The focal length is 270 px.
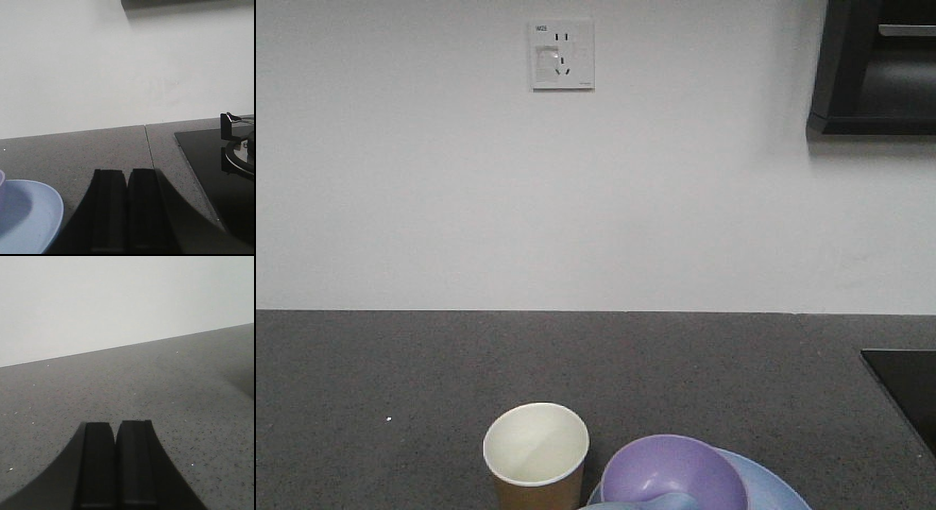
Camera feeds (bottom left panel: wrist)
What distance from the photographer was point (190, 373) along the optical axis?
0.48 m

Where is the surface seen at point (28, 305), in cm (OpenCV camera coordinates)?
(-22.3, -17.8, 61.3)

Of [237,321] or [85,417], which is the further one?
[237,321]

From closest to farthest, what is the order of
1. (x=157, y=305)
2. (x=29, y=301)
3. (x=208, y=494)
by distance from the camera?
(x=208, y=494) → (x=29, y=301) → (x=157, y=305)

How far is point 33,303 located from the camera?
614mm

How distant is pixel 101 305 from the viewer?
644 mm

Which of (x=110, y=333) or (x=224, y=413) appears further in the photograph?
(x=110, y=333)

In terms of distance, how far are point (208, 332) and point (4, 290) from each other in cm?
49.3

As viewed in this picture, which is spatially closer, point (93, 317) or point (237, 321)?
point (93, 317)

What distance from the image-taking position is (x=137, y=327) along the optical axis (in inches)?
26.77

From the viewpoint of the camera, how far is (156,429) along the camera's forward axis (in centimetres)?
33.4

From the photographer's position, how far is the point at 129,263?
2.032 ft

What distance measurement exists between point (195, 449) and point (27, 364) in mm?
474

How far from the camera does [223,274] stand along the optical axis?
665 millimetres

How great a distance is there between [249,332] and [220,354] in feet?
0.53

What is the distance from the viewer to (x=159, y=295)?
659mm

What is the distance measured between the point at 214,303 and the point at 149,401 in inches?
16.07

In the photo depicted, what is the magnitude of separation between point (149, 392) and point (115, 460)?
345mm

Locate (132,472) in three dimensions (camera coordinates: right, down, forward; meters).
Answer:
(0.002, 0.026, 0.082)

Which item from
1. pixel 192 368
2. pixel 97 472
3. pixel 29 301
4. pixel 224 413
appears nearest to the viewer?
pixel 97 472

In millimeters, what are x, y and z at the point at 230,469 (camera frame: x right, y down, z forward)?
(94, 79, 261)

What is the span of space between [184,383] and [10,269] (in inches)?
17.38

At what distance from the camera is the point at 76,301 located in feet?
2.06
